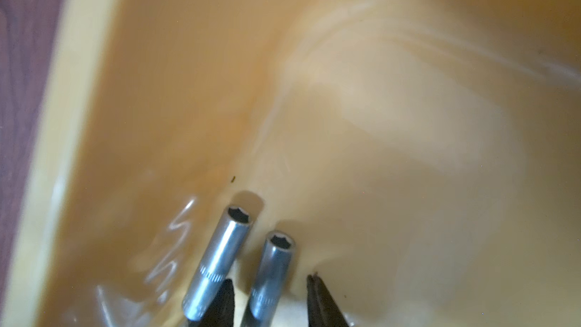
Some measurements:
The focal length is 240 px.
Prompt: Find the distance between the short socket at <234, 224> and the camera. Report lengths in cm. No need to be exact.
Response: 9 cm.

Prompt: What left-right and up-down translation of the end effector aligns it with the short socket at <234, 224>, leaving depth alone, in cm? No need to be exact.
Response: Left: 2 cm, up: 3 cm.

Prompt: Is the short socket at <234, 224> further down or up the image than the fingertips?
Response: Up.

